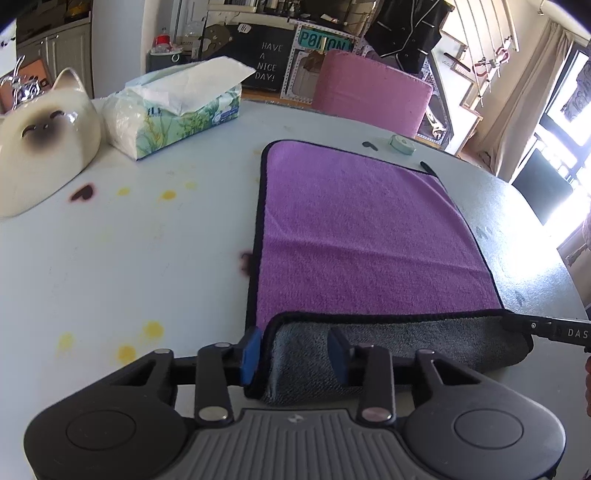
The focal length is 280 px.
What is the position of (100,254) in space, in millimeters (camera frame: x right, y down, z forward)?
(-162, -12, 189)

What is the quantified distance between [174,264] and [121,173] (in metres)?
0.15

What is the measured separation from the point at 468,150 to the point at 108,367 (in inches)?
127.15

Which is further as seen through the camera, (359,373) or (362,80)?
(362,80)

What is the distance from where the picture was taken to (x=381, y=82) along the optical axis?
136.2 centimetres

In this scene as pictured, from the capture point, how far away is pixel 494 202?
0.45 meters

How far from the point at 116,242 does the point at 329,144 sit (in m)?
0.31

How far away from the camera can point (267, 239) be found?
9.24 inches

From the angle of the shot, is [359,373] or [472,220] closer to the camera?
[359,373]

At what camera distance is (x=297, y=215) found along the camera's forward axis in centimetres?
26.1

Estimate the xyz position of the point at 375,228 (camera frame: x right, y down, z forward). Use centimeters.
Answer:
(8.5, -4.2, 27.8)

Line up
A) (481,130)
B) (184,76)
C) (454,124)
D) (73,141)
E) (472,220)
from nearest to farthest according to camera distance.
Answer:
(73,141) → (184,76) → (472,220) → (454,124) → (481,130)

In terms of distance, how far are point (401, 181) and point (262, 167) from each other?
0.20m

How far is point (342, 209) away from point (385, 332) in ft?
0.47

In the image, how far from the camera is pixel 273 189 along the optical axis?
10.80 inches

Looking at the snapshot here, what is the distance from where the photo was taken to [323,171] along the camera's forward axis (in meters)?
0.32

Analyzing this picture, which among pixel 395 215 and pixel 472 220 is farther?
pixel 472 220

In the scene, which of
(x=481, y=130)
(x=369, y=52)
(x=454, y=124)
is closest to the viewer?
(x=369, y=52)

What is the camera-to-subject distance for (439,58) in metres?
1.30

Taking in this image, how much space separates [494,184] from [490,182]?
2.3 centimetres

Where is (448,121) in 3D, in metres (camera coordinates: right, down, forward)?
(1.257, -1.205, 1.748)

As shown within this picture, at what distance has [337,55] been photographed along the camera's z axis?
1.23 m

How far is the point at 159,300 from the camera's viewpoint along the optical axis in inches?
7.22
